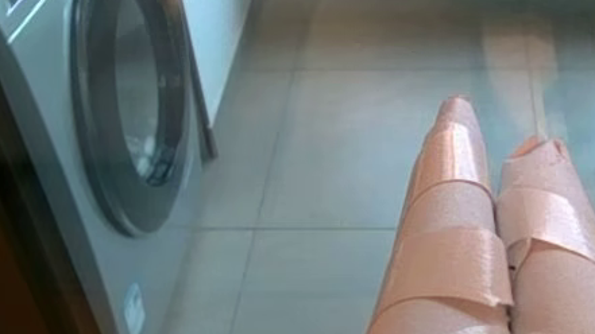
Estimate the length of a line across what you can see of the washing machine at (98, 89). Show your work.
Real span ≈ 17.3 cm
Opposite edges: (16, 121), (190, 55)
Span in pixels = √((190 − 16)² + (121 − 55)²) = 186 px
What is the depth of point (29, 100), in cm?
81.7
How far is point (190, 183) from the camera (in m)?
0.91
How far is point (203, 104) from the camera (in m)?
0.84
